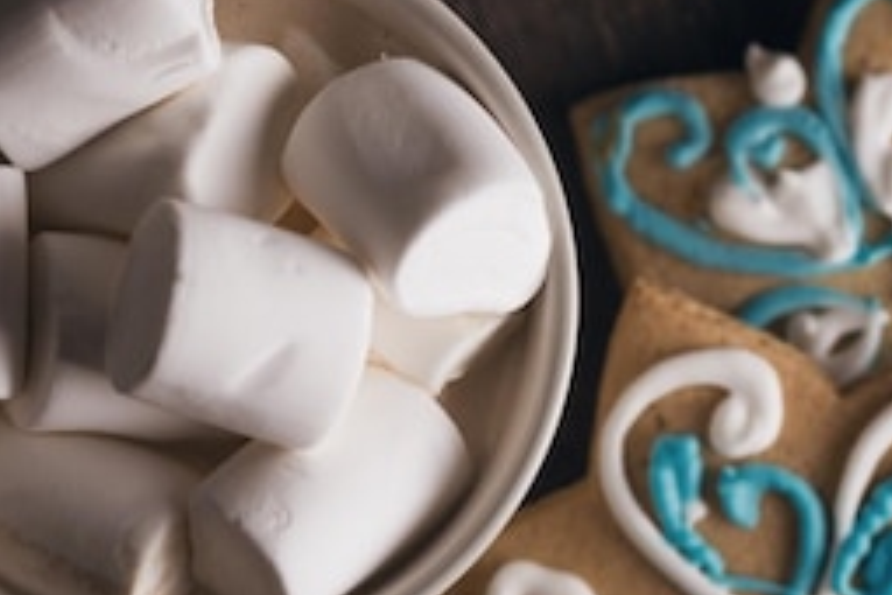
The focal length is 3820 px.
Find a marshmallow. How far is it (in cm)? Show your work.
Location: (327, 505)
Opposite edges: (208, 586), (449, 421)
Size in the image = sqrt((449 - 208)^2 + (586 - 421)^2) = 292 px
Real size: about 3.1 cm
Distance from the camera = focal length * real size / size in the image = 3820 * 3.1 / 292 = 40.6 cm
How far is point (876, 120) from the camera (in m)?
0.51
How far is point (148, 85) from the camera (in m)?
0.41
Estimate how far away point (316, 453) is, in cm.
40.7
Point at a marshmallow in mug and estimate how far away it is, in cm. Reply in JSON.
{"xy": [78, 526], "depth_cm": 41.2}
